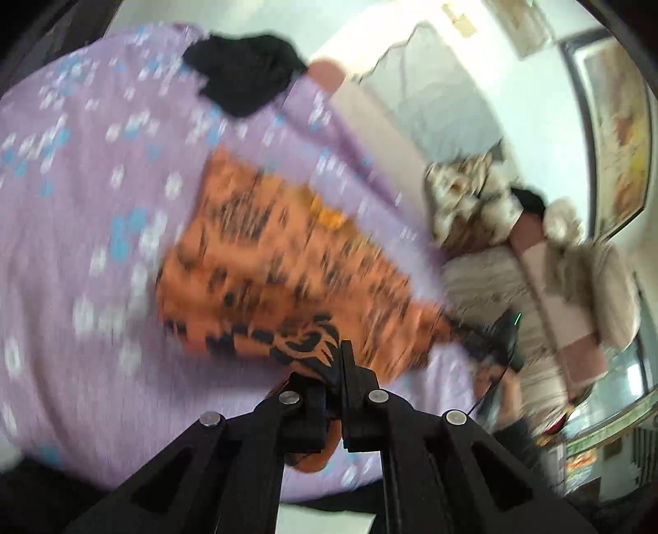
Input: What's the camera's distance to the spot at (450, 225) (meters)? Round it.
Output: 0.88
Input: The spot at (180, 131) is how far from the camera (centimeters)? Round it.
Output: 28
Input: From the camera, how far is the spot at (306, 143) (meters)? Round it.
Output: 0.54
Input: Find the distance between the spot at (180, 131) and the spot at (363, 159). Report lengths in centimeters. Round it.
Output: 49
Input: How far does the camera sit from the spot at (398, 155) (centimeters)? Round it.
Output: 69
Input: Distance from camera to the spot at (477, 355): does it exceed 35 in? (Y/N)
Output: N
